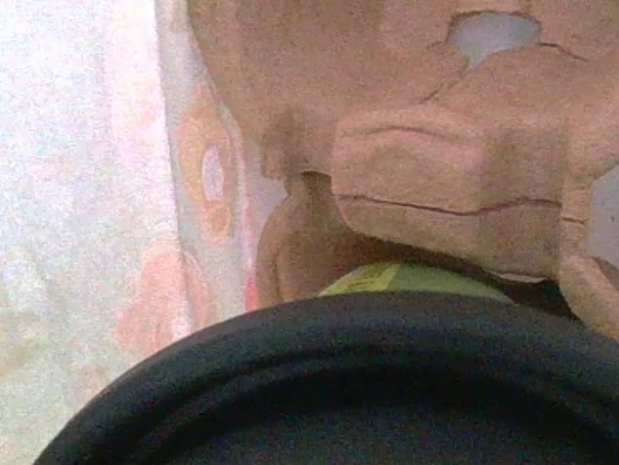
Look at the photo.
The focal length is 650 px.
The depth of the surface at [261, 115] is 13.2 centimetres.
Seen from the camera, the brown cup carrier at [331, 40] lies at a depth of 14.2 centimetres.
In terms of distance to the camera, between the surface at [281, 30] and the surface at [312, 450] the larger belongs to the surface at [281, 30].
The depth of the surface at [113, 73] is 18.2 centimetres.
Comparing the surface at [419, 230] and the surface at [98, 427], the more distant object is the surface at [419, 230].
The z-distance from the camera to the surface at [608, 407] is 6.2 centimetres.
